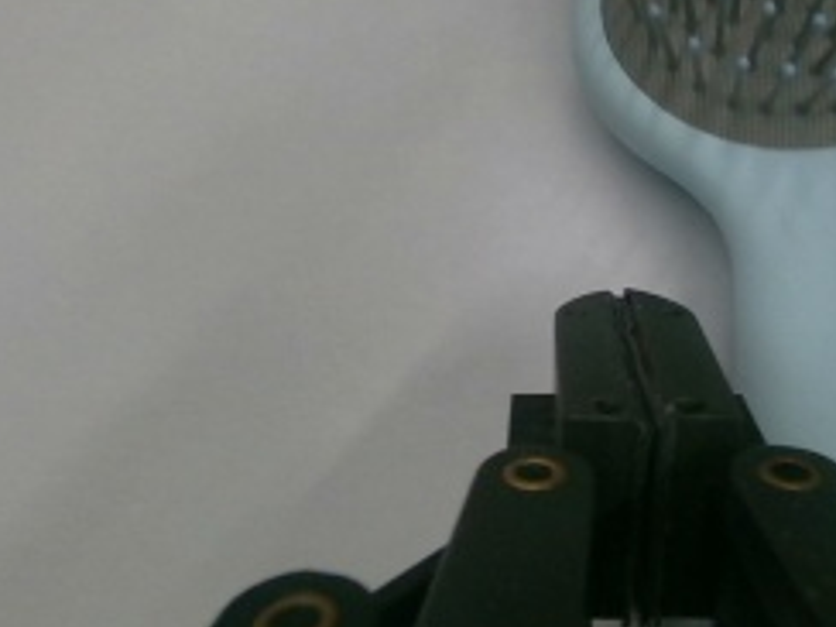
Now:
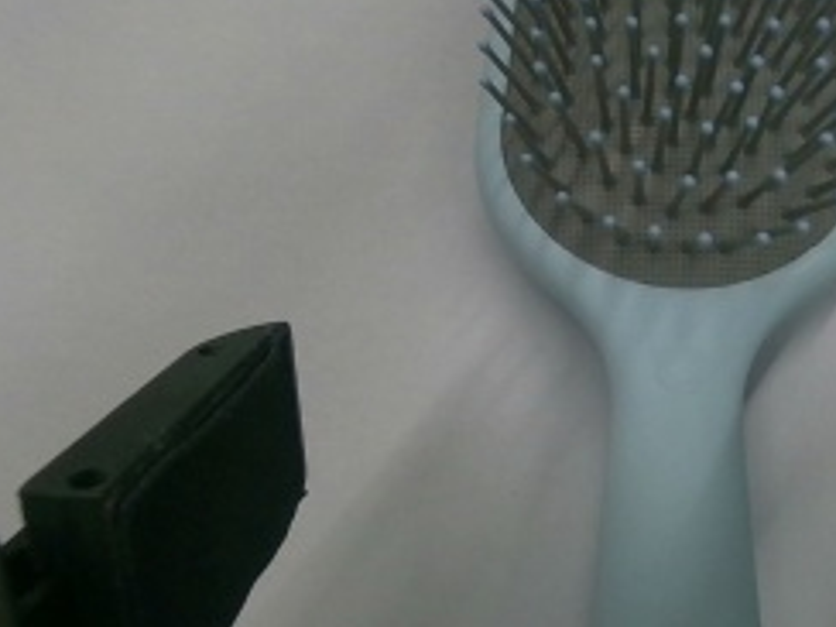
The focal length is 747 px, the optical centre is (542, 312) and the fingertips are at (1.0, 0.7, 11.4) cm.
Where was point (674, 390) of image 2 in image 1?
[802, 239]
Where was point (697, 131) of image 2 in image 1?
out of view
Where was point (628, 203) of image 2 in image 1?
[740, 68]
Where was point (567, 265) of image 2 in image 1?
[680, 134]
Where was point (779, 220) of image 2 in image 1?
out of view
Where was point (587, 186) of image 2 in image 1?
[697, 53]
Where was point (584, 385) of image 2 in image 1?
[692, 265]
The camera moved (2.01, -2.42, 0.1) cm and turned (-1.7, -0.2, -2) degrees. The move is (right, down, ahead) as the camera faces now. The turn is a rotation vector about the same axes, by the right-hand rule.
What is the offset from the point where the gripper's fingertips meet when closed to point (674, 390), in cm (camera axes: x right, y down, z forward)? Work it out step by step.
In image 1: (802, 239)
Lens distortion: small
Corrected for the turn = (802, 239) rotated by (1.7, 0.2, 2) degrees = (809, 226)
Parallax in y = 226 - 390 = -164 px
Pixels from centre = 226 - 312 = -86 px
Depth = (focal length × move down - pixels from centre × move ahead) / parallax = (747 × (-2.42) - (-86) × 0.1) / (-164) = (-1807.74 - (-8.6)) / (-164) = -1799.14 / (-164) = 11.0 cm
Right of the camera = (x - centre x) × depth / focal length = (674 - 542) × 11.0 / 747 = 1.9 cm
Down from the camera = (y - centre y) × depth / focal length = (390 - 312) × 11.0 / 747 = 1.1 cm
From the fingertips = (right, down, depth) - fingertips = (1.9, 1.1, 11.0) - (1.0, 0.7, 11.4) = (0.9, 0.4, -0.4) cm
Between the fingers? yes
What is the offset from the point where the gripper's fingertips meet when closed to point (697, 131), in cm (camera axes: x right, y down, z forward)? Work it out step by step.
In image 1: out of view, so can't triangulate
Estimated depth ≈ 12.3 cm
Right of the camera = (x - centre x) × depth / focal length = (697 - 542) × 12.3 / 747 = 2.6 cm
Down from the camera = (y - centre y) × depth / focal length = (131 - 312) × 12.3 / 747 = -3.0 cm
From the fingertips = (right, down, depth) - fingertips = (2.6, -3.0, 12.3) - (1.0, 0.7, 11.4) = (1.6, -3.7, 0.9) cm
Between the fingers? no
